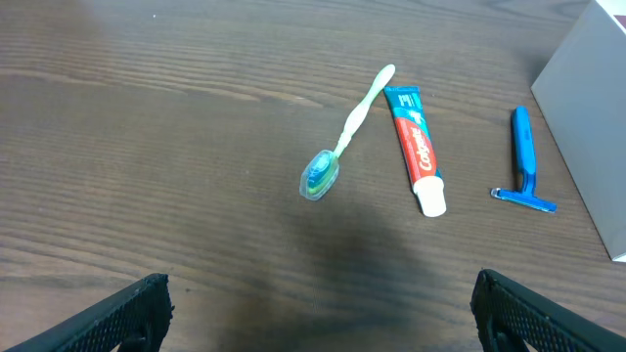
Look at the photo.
If you measured from the camera, would pixel (463, 20) or pixel (345, 190) be closer?
pixel (345, 190)
Do you think pixel (543, 308) or pixel (424, 50) is closer to the camera?
pixel (543, 308)
I'm trying to tell which is farther from the camera, pixel (266, 35) or pixel (279, 253).
pixel (266, 35)
What's the z-distance of pixel (40, 113) from the camera in cm? No need to be exact.
29 cm
